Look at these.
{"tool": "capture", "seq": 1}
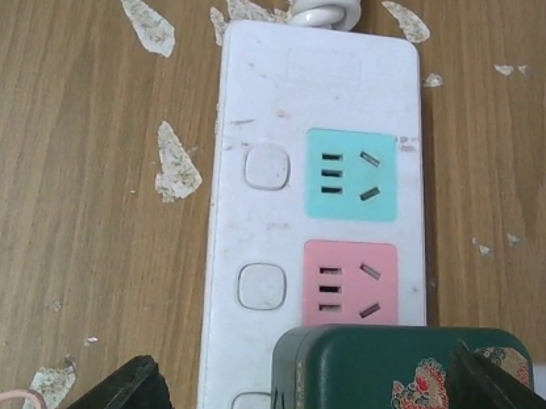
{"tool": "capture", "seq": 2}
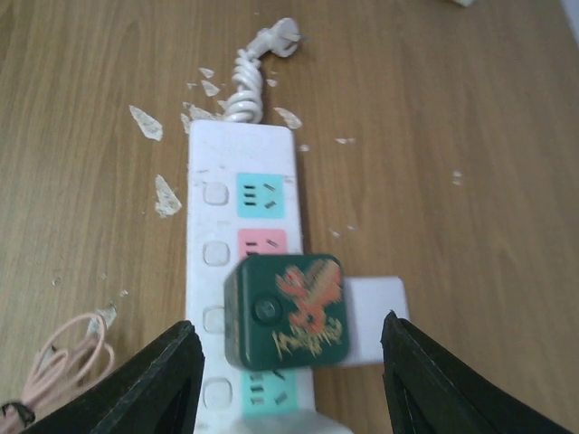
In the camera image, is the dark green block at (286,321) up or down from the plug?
down
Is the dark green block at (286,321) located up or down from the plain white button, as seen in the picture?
down
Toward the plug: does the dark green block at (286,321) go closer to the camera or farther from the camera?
farther
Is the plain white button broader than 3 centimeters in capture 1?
no
